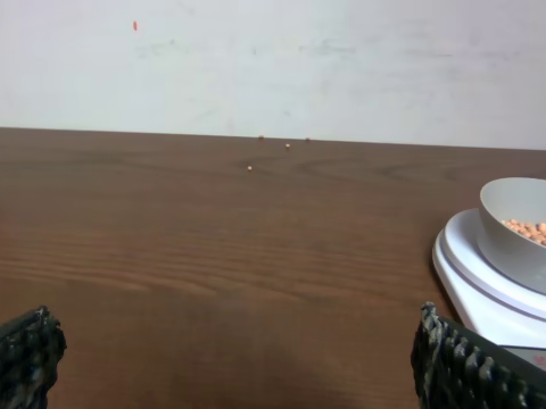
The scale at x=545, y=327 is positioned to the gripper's right.
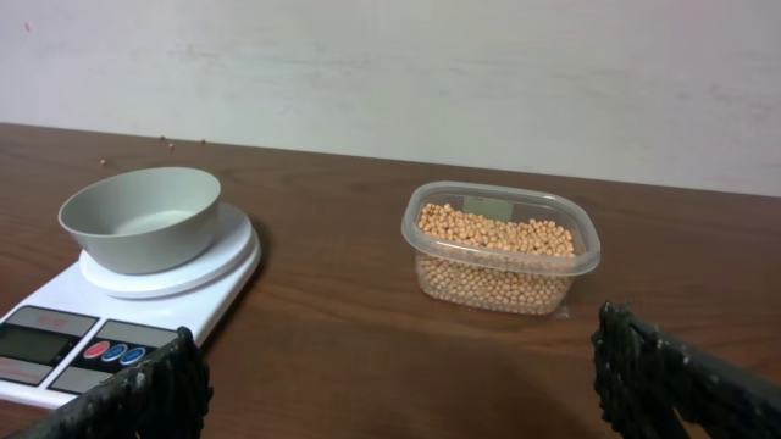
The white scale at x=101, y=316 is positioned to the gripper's left.
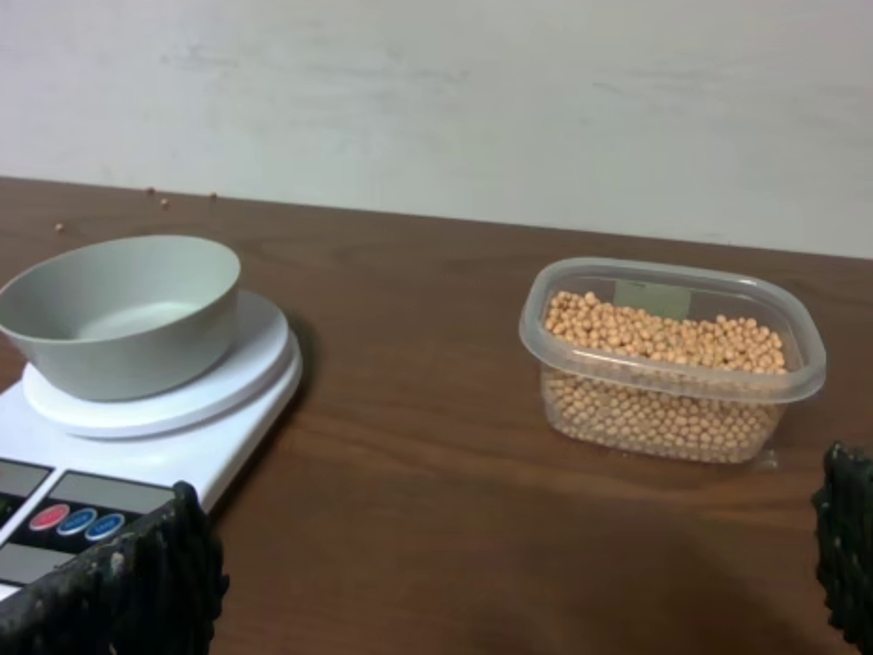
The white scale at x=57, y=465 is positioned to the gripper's left.
